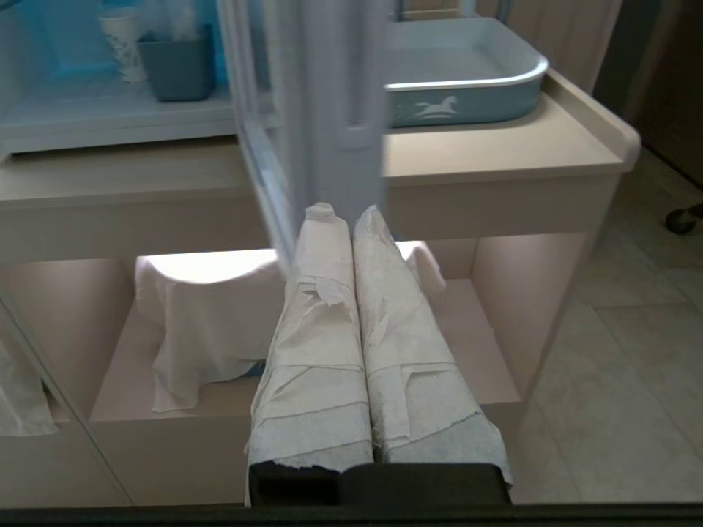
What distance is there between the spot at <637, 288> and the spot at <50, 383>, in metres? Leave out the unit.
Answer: 1.769
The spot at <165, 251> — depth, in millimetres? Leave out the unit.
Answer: 605
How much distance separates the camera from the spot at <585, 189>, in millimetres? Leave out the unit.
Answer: 608
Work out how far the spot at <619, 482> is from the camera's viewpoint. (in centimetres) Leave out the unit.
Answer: 123.1
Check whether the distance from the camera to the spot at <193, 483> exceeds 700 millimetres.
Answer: yes
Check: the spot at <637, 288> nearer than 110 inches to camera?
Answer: yes
